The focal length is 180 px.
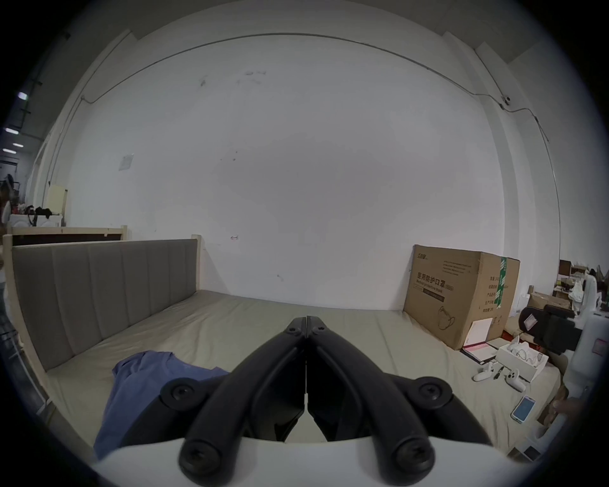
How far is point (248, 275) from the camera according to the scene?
45.19 inches

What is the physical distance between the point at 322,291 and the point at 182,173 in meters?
1.350

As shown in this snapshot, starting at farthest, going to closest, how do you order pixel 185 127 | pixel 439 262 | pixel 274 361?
1. pixel 185 127
2. pixel 439 262
3. pixel 274 361

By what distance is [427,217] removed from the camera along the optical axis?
1.158 m

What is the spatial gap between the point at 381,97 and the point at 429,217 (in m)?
1.088

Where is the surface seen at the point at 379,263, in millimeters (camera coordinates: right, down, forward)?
(511, 131, 1168)

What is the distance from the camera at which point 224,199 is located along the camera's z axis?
112.2 cm

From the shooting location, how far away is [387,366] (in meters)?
0.532

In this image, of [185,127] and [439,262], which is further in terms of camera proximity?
[185,127]

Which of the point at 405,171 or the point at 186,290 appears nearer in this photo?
the point at 186,290

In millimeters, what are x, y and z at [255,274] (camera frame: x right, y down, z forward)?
(-324, 200, 1149)

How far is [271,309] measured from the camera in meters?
1.007

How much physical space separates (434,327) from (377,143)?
4.216 feet

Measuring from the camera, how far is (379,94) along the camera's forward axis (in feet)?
3.630

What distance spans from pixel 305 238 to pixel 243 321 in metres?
0.624

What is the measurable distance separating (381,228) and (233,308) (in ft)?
3.487

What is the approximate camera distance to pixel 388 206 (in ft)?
3.782

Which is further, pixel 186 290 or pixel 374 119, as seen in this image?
pixel 374 119

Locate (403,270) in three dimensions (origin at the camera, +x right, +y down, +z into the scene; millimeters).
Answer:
(716, 188, 1175)

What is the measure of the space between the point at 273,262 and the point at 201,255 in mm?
521

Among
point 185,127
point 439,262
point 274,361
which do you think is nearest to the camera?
point 274,361

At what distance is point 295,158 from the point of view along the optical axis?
3.684 ft

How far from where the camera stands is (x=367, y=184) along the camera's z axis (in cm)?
114.3
